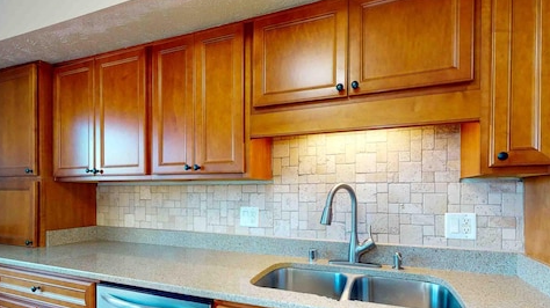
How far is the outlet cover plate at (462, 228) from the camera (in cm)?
147.1
